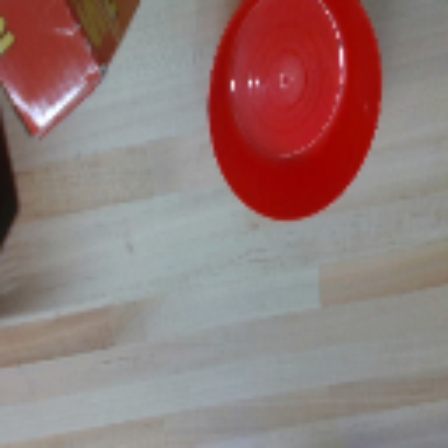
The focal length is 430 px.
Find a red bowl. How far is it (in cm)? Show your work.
Position in the image: (295, 106)
Edge pixels: (211, 110), (379, 110)
Apparent size = 379 - 211 = 168 px
True size: about 11.7 cm
Distance from the camera = focal length * true size / apparent size = 430 * 11.7 / 168 = 29.9 cm
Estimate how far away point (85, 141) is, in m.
0.34
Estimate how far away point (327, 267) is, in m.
0.39
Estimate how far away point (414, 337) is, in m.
0.42
